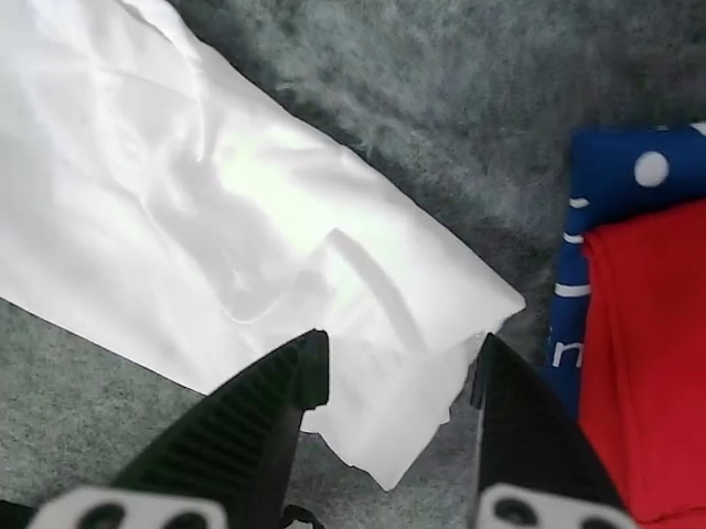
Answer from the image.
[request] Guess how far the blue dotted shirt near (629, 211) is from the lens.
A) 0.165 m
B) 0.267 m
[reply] A) 0.165 m
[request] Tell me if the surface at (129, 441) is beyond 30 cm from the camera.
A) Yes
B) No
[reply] B) No
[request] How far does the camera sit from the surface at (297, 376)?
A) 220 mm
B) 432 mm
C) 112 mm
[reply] C) 112 mm
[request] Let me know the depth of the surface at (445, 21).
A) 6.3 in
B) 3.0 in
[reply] A) 6.3 in
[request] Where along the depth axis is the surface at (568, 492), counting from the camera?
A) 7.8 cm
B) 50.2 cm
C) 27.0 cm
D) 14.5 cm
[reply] A) 7.8 cm
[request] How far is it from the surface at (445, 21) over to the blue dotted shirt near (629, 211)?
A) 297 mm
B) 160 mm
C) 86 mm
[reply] C) 86 mm
